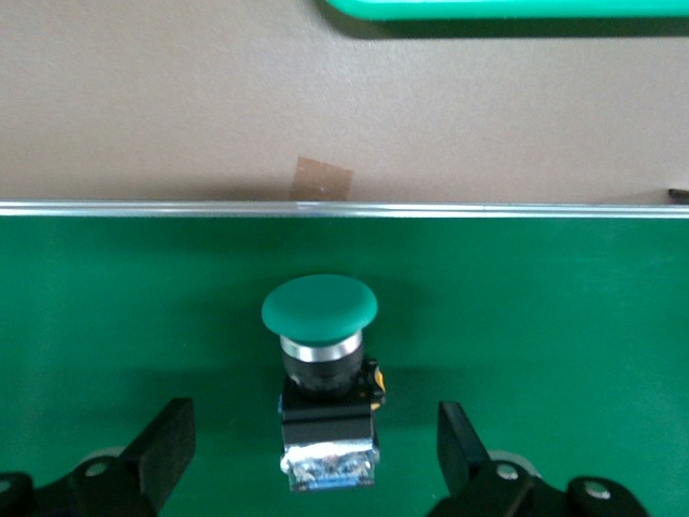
**Which would the camera see as farther away: the dark-green belt at pixel 559,323 or the green-capped button at pixel 319,367?**
The dark-green belt.

**Camera distance of the surface at 496,120?**
Around 21.1 cm.

**How much distance separates the camera from the surface at 34,219?**
Around 14.7 cm.

**From the viewpoint of this shot, is the surface at 325,256 under 6 cm away? (Y/N)**
N.

